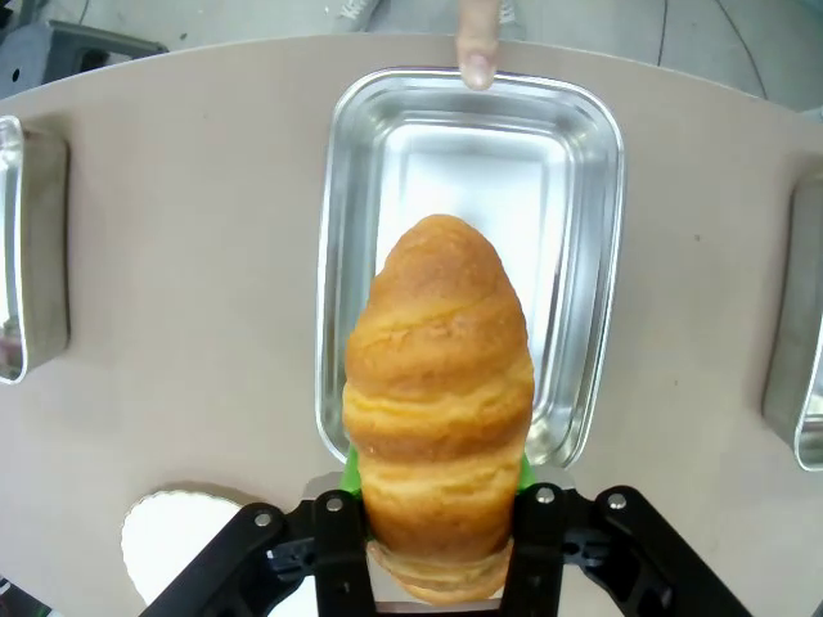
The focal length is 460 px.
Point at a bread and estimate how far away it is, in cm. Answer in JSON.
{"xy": [437, 387], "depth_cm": 9.8}
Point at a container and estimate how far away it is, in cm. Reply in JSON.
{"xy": [592, 116], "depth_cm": 17.8}
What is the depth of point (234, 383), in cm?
27.6
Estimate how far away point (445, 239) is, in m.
0.10
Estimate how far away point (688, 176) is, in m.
0.22
